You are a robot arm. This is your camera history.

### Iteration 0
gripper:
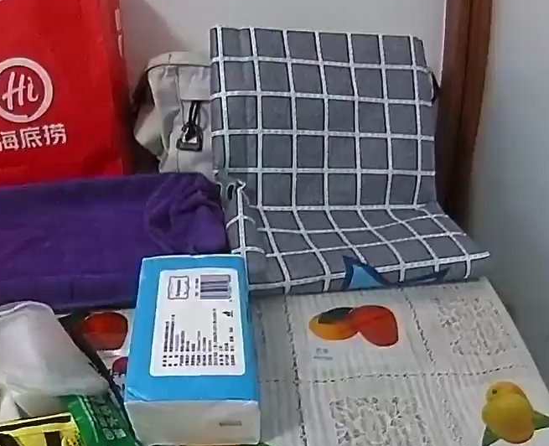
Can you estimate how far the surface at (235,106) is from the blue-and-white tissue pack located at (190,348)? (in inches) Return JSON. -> {"value_in": 11.9}
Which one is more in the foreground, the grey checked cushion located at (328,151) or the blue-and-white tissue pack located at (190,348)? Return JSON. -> {"value": "blue-and-white tissue pack"}
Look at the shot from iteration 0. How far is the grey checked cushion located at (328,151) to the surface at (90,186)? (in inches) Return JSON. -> {"value_in": 11.5}

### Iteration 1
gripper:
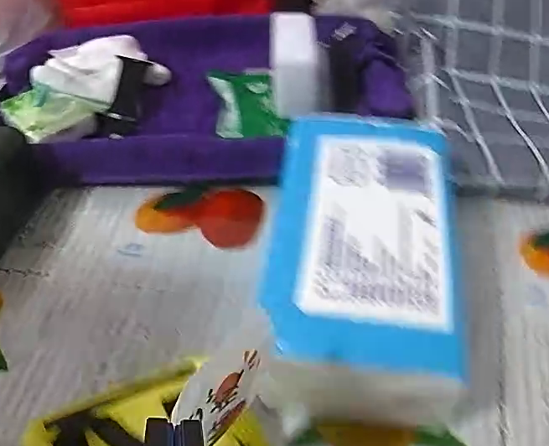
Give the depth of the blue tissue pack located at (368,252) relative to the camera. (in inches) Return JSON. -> {"value_in": 8.8}
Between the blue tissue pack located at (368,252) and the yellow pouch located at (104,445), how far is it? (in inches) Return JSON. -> {"value_in": 5.5}
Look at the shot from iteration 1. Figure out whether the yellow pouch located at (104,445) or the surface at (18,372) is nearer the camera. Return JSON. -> {"value": "yellow pouch located at (104,445)"}
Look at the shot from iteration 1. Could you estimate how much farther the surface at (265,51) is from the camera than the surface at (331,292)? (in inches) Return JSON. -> {"value_in": 10.1}
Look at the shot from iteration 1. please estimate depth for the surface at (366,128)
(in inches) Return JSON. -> {"value_in": 11.3}
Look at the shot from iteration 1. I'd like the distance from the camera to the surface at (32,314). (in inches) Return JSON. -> {"value_in": 11.0}
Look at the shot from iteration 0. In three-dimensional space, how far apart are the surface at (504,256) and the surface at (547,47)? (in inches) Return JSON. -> {"value_in": 11.9}
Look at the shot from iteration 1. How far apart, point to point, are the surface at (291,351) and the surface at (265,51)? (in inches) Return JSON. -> {"value_in": 13.6}
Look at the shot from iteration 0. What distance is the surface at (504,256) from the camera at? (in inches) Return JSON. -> {"value_in": 27.8}
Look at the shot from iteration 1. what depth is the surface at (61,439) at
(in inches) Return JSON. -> {"value_in": 7.6}
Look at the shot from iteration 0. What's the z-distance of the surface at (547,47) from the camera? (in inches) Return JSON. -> {"value_in": 22.3}
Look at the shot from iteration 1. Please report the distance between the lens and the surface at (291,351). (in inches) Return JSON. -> {"value_in": 7.7}
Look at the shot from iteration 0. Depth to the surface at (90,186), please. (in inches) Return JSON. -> {"value_in": 24.1}
